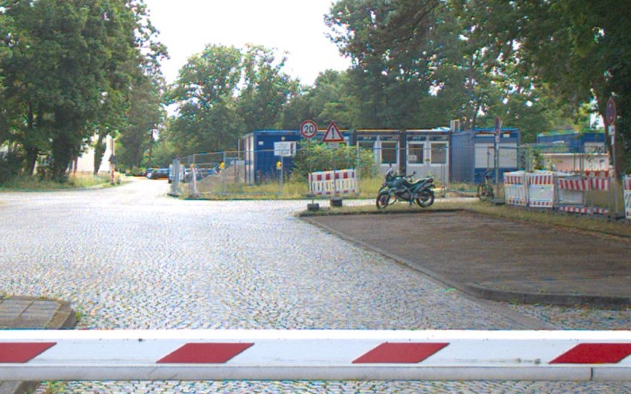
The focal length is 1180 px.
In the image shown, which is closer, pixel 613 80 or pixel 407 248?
pixel 407 248

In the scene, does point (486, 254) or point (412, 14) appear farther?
point (412, 14)

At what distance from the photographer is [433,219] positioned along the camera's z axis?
34.4 metres

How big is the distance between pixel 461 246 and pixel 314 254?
3.53 meters

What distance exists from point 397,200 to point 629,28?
48.8 ft

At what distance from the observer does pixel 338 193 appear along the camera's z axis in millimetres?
50467

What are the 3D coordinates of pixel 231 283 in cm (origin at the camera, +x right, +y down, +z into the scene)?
(-118, 114, 1639)

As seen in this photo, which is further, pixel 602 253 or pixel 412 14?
pixel 412 14

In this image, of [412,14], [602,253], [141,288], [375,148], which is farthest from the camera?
[375,148]

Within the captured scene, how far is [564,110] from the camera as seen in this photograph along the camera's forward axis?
40.0 meters

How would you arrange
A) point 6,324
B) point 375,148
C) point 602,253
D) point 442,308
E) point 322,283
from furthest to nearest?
1. point 375,148
2. point 602,253
3. point 322,283
4. point 442,308
5. point 6,324

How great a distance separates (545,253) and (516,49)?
17.5 m

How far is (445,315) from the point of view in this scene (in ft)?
44.5

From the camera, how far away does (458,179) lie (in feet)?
201

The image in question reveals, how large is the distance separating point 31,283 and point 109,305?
8.58ft

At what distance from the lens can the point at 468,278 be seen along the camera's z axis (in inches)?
707

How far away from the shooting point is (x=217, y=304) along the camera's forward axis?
45.0 feet

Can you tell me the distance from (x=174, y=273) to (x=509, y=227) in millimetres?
14158

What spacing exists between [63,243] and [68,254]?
275cm

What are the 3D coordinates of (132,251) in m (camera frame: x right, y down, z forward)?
(-3.40, 0.97, 21.68)

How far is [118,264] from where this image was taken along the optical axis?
60.5ft

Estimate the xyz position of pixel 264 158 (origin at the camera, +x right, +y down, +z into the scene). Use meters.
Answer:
(-2.52, -1.81, 57.76)

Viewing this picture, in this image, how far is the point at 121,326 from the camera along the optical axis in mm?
11374
